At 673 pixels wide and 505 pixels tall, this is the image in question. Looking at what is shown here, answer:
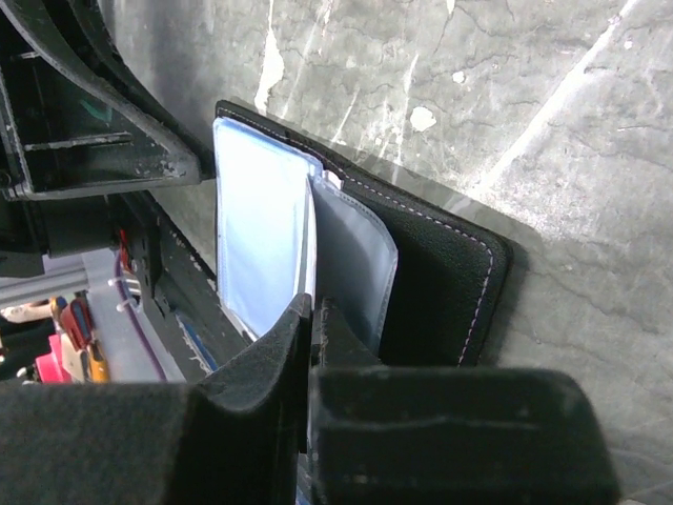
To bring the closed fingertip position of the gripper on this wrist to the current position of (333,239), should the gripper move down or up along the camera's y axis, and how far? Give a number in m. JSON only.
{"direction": "up", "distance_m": 0.022}

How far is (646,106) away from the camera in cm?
8.2

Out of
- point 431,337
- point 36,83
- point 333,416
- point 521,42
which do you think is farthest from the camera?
point 36,83

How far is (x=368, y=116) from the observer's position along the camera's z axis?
0.140 metres

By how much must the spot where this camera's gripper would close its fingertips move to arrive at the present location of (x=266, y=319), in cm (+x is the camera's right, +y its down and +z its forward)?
(-2.6, 1.2, 5.7)

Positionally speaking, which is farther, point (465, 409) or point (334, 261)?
point (334, 261)

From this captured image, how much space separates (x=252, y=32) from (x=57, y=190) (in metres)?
0.118

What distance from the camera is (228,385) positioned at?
7.7 cm

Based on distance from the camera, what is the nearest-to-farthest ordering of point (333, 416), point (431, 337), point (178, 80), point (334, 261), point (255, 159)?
point (333, 416), point (431, 337), point (334, 261), point (255, 159), point (178, 80)

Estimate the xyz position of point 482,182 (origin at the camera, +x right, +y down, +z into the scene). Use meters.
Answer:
(0.036, -0.017, 0.113)

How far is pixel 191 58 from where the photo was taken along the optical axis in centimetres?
23.6

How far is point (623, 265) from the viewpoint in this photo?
9.1 cm

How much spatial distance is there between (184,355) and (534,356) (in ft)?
0.950

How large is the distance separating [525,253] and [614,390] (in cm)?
3.5

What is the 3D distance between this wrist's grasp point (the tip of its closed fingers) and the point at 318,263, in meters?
0.018

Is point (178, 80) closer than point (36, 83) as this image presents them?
No

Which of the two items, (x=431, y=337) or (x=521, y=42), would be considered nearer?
(x=521, y=42)

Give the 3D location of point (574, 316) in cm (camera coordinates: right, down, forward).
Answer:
(5.3, 1.4, 10.2)

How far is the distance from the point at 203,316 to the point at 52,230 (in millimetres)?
161

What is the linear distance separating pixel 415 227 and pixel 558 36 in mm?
56

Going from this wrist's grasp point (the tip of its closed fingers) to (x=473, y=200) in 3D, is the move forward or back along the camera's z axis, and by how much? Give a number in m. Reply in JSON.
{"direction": "back", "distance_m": 0.033}

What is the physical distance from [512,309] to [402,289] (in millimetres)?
33

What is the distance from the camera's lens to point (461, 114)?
0.374 ft

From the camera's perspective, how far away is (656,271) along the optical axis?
0.087 m

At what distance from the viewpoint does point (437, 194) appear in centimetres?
12.5

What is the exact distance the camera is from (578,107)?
0.300 feet

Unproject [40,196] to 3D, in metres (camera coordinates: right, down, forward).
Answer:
(-0.139, -0.027, 0.213)
